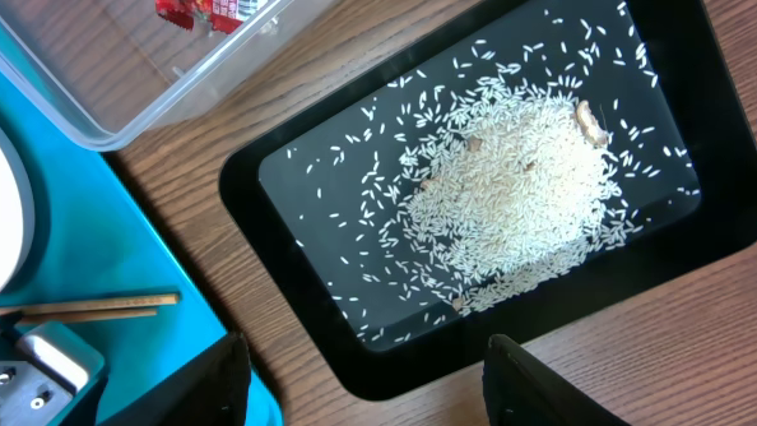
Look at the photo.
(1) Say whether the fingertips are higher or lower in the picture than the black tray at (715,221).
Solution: Lower.
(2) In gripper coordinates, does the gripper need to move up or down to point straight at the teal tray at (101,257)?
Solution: Down.
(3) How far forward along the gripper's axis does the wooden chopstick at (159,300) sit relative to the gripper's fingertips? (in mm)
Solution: 180 millimeters.
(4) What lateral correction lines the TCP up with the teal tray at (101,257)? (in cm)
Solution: 20.1 centimeters to the left.
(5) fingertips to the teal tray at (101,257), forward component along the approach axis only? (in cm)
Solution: 19.4 centimeters.
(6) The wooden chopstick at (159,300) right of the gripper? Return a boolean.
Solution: False
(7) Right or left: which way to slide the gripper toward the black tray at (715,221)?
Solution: Right.
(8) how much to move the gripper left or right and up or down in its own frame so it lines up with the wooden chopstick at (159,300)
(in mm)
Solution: 156 millimeters to the left, 123 millimeters down.
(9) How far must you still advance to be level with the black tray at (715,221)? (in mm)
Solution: 159 millimeters.
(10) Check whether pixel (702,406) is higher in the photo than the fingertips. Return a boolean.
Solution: False.
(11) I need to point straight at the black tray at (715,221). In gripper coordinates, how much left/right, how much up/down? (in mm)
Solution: 219 millimeters to the right, 45 millimeters down.
